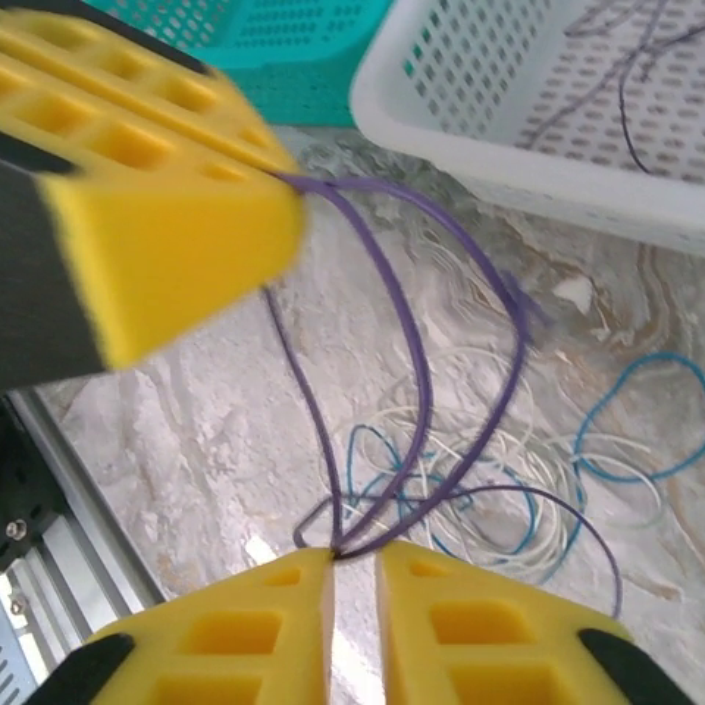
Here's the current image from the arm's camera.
how far to strafe and how far to raise or lower to aim at the white basket at (458,77)
No need to be exact.
Answer: right: 2 inches; up: 3 inches
What's the camera's distance to the white basket at (458,77)? No need to be exact.
Answer: 12 inches
Which way to the teal basket at (290,52) from the tool tip, left or right?
Answer: left
What is the depth gap between the gripper fingertips and the teal basket at (290,52), along the approach direction only? No need to be exact.
Answer: 11 inches
